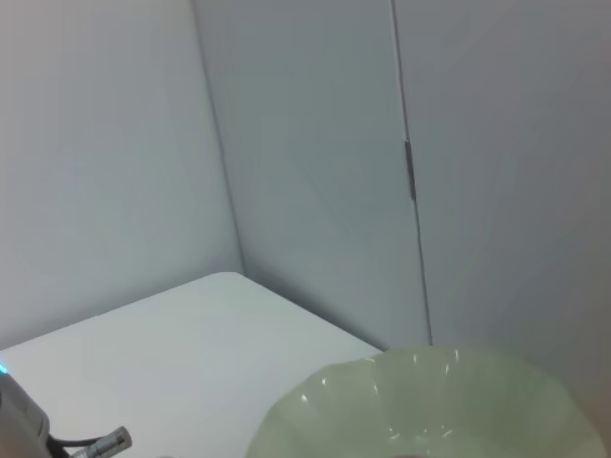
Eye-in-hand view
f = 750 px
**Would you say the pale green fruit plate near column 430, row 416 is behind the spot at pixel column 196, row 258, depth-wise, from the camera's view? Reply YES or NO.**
NO

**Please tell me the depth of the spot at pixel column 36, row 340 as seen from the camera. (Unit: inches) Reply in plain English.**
The spot at pixel column 36, row 340 has a depth from the camera of 33.2 in.

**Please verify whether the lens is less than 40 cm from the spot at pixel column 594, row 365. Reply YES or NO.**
NO

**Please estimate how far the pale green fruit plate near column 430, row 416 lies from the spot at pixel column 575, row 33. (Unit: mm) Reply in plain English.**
Measured point to point, the pale green fruit plate near column 430, row 416 and the spot at pixel column 575, row 33 are 293 mm apart.

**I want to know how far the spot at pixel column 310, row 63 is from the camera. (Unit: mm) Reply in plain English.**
The spot at pixel column 310, row 63 appears at a camera distance of 665 mm.

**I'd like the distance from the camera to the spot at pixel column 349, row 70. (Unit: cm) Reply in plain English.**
The range from the camera to the spot at pixel column 349, row 70 is 61.4 cm.

